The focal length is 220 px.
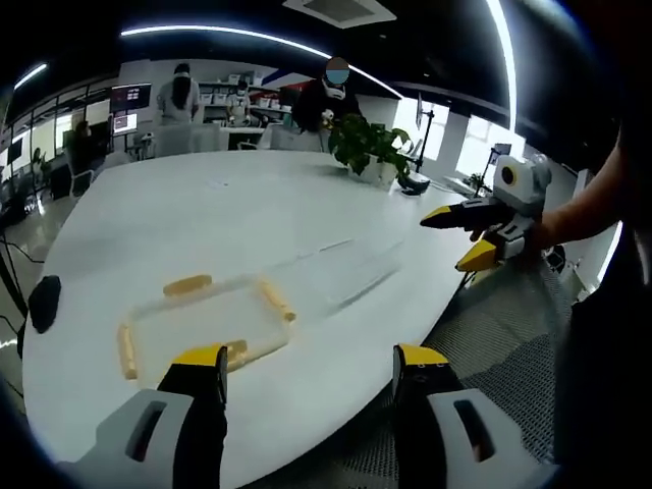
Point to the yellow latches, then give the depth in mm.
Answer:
[275,300], 248 mm

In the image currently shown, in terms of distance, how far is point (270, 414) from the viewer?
0.139 meters

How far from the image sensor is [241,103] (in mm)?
3539

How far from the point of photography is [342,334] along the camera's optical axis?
231mm

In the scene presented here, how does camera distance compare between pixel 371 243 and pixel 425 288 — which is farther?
pixel 371 243

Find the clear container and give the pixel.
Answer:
(199,321)

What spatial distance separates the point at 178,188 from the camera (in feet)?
1.606

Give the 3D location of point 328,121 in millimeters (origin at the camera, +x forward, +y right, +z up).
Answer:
(1392, 62, 917)

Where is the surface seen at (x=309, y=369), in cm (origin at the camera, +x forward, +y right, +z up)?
(18.6, -1.1, -11.9)

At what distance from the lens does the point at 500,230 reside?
0.186 metres

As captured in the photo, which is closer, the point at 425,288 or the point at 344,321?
the point at 344,321

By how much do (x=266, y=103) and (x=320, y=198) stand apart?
17.477 feet

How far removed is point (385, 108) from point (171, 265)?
6.904 m

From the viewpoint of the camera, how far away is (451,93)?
3.443m

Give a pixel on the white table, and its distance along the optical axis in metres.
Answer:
[204,219], 0.379 metres

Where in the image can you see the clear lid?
(341, 270)

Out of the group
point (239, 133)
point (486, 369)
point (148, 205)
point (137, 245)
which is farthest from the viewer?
point (239, 133)

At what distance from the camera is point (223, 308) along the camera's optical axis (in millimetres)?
226

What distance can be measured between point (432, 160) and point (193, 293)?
6199 millimetres

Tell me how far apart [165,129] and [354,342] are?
1515 mm

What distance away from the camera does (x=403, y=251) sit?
434 millimetres
